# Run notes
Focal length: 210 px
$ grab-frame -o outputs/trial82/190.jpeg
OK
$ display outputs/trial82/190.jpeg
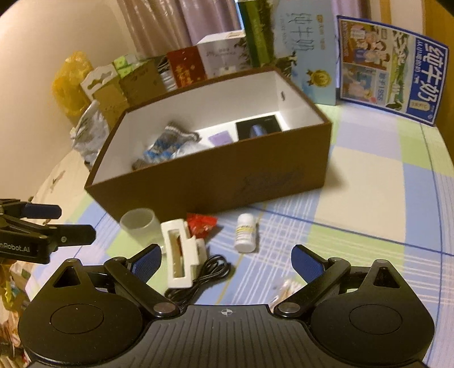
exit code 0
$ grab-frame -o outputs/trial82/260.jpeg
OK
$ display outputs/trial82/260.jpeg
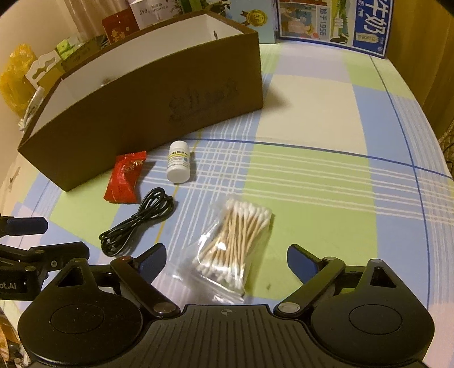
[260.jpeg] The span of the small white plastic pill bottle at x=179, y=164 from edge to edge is 0.026 m.
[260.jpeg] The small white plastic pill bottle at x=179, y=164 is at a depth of 0.226 m.
